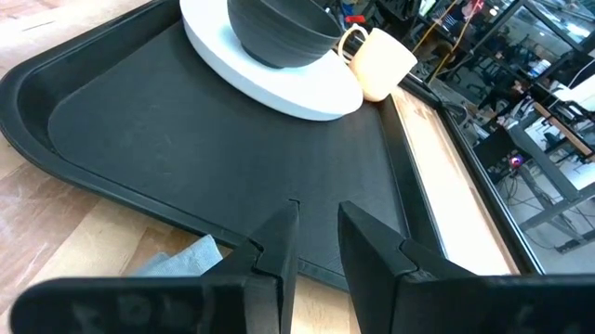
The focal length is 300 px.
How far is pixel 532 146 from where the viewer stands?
2.896 metres

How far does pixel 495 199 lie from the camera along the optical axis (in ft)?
1.524

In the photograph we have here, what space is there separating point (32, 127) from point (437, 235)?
1.082 ft

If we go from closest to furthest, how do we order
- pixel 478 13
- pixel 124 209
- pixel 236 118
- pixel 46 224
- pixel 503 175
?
pixel 46 224 → pixel 124 209 → pixel 236 118 → pixel 503 175 → pixel 478 13

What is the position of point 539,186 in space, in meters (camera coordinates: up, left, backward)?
(-0.212, -2.377, -2.910)

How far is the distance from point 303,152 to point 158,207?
0.555ft

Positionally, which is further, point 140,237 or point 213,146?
point 213,146

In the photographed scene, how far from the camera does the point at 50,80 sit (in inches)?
7.51

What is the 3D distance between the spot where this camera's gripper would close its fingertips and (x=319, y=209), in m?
0.161

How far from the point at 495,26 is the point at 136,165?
4.482 m

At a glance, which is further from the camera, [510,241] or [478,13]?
[478,13]

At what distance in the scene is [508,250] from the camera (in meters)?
0.406

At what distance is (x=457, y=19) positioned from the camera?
335.3 cm

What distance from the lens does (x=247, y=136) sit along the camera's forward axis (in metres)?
0.283

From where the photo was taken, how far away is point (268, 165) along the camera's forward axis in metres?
0.271

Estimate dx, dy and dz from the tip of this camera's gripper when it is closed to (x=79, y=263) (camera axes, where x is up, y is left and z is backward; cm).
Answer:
(-3.0, 11.8, -4.0)

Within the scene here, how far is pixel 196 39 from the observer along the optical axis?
30.6 cm

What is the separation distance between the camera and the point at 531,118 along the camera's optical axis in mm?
3179

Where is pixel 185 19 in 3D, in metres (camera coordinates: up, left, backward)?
(0.151, 0.113, -0.310)

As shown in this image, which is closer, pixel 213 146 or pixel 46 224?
pixel 46 224

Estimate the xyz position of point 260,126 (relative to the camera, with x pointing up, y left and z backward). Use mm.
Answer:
(39, 34, -304)

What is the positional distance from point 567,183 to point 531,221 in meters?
0.432

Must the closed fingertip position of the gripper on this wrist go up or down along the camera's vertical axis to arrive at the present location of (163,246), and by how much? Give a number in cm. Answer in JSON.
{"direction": "down", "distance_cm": 2.9}

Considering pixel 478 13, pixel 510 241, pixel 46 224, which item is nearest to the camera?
pixel 46 224

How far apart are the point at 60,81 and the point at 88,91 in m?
0.023

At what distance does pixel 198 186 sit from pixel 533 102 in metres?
4.018

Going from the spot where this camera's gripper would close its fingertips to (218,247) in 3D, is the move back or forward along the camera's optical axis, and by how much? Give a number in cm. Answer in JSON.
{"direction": "forward", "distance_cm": 7.8}
